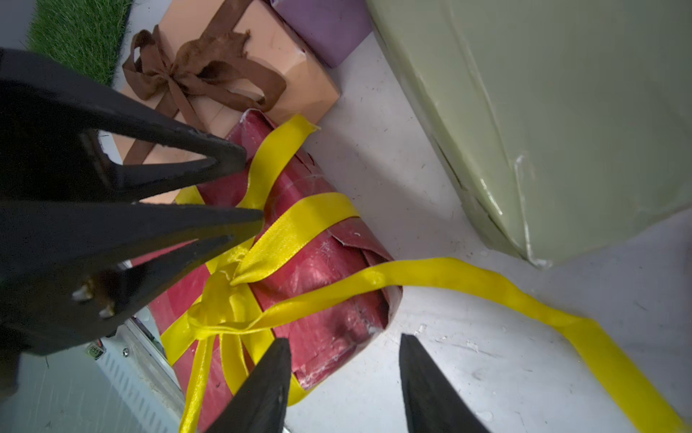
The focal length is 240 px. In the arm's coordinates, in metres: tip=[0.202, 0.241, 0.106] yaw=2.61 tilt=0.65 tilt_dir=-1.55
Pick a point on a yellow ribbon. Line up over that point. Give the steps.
Yellow ribbon: pixel (227, 313)
Spot straight below the gripper: (356, 335)
Offset right in the picture ≈ -0.065 m
Offset up in the picture ≈ 0.005 m
Picture right, in the arm's axes = (cos(yaw), sin(yaw)) = (cos(2.61), sin(2.61)) = (-0.862, 0.507)
Picture up, in the arm's axes = (-sin(yaw), cos(yaw)) = (-0.507, -0.862)
Move = offset right · picture right + offset up · picture up = -0.065 · (-0.862, 0.507) + 0.005 · (-0.507, -0.862) = (0.053, -0.037) m
Target = tip + move = (0.202, 0.241) + (0.053, -0.037) = (0.255, 0.204) m
Distance to move = √(0.053² + (-0.037)²) = 0.065 m
Lined up before the move (within 0.02 m)? 0.065 ≥ 0.02, so no
